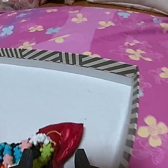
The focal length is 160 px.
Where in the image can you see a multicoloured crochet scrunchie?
[10,151]

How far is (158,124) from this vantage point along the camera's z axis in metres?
0.184

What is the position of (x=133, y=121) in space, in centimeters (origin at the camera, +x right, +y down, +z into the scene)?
(4.9, 3.5, 15.0)

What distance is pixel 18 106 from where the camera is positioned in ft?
0.665

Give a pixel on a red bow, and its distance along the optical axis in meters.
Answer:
[64,133], 0.154 meters

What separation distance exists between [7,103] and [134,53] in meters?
0.243

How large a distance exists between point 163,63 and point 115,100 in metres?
0.145

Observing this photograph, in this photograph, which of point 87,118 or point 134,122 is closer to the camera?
point 134,122

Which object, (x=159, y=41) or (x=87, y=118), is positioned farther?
(x=159, y=41)

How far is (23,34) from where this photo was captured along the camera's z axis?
380 millimetres

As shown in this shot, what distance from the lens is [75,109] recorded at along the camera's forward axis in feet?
0.649

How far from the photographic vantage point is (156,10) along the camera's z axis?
0.620 m

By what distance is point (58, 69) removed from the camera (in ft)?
0.815

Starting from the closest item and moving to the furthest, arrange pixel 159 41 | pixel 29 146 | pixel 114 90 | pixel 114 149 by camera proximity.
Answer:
pixel 29 146 → pixel 114 149 → pixel 114 90 → pixel 159 41

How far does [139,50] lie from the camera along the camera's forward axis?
0.309 meters

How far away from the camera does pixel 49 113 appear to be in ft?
0.635

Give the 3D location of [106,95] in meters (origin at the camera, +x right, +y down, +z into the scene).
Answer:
(0.031, 0.014, 0.215)

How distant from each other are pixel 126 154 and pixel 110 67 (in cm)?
12.2

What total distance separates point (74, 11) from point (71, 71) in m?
0.327
